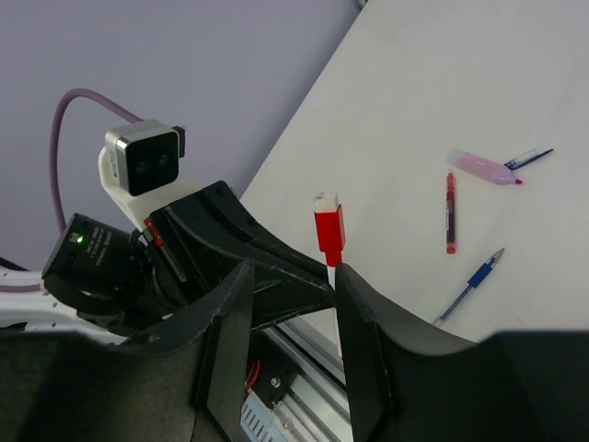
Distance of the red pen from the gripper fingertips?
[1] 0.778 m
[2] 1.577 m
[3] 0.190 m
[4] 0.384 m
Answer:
4
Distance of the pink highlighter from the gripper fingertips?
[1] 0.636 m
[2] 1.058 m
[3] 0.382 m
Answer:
3
